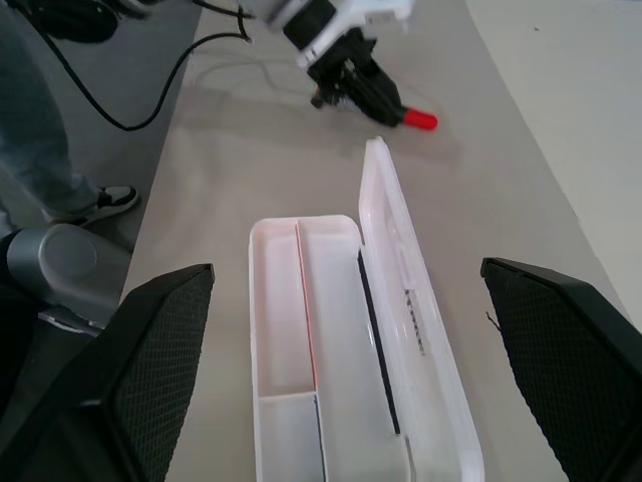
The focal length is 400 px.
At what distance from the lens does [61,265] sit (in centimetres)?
41.1

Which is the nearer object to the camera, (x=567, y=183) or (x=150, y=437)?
(x=150, y=437)

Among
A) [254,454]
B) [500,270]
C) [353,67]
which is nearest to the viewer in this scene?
[500,270]

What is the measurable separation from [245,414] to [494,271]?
204 millimetres

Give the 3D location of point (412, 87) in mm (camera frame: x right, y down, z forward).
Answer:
(110, -174, 449)

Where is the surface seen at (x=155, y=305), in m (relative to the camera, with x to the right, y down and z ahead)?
(-0.029, 0.012, 0.071)

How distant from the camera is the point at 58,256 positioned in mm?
412

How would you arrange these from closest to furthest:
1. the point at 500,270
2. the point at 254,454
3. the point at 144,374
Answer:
the point at 144,374, the point at 500,270, the point at 254,454

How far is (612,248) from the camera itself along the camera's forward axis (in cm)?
32.9

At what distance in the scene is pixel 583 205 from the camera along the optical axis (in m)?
0.358

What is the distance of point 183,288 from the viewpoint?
82mm

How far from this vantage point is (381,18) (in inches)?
11.68

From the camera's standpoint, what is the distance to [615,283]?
30.9 cm

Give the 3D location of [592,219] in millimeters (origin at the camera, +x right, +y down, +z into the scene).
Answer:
(246, -19, 348)

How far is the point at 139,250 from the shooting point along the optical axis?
0.315m

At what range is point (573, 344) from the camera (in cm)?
6.8

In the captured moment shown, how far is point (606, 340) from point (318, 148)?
1.128 ft

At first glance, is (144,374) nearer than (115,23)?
Yes

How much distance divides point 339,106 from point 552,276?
372mm

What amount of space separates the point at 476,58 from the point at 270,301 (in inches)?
16.32

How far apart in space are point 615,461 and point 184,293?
0.081m

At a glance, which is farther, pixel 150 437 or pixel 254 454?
pixel 254 454

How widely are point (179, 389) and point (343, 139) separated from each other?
34.8 centimetres
